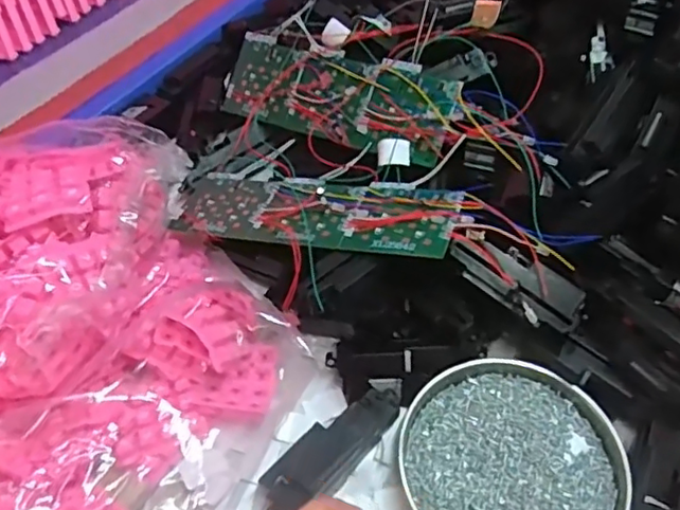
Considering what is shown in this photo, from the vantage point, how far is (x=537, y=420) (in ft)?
1.33

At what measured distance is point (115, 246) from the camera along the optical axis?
39.7 centimetres

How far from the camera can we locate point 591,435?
1.354ft

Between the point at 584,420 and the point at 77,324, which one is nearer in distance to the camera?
the point at 77,324

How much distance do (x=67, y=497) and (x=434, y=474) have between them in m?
0.22

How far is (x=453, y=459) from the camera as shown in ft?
1.33

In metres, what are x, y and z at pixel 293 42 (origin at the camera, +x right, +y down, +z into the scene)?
(-0.040, -0.187, 0.560)

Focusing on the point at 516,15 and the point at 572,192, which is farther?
the point at 516,15

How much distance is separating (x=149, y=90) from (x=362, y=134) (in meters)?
0.23

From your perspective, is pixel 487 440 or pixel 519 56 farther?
pixel 519 56

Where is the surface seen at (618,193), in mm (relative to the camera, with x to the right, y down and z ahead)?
(196, -44, 449)

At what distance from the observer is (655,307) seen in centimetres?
42.0

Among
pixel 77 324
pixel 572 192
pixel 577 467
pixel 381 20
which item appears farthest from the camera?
pixel 381 20

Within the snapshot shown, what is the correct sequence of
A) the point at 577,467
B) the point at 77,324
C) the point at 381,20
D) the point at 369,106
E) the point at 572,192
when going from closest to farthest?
the point at 77,324 → the point at 577,467 → the point at 572,192 → the point at 369,106 → the point at 381,20

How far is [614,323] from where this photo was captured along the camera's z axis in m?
0.42

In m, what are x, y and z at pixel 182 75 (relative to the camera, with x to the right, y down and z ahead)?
(-0.154, -0.176, 0.626)

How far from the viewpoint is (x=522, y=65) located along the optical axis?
51.9 centimetres

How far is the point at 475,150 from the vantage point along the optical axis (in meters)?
0.47

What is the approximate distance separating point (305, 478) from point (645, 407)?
228 mm

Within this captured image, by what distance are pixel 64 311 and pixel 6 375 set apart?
0.170ft

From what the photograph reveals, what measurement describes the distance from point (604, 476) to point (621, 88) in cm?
26.5

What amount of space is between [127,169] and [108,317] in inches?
5.13

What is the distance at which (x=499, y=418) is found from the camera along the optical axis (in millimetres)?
409
